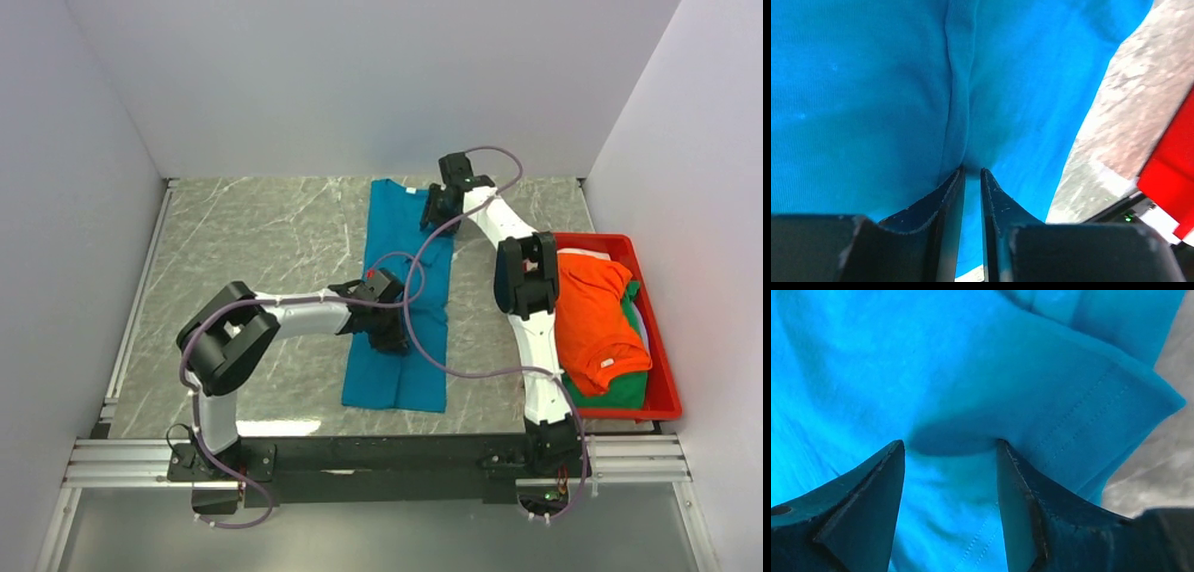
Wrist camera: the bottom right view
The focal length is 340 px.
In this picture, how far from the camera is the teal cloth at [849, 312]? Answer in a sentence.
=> The camera is separated from the teal cloth at [849, 312] by 5.8 inches.
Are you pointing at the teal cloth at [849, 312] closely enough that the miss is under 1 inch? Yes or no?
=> no
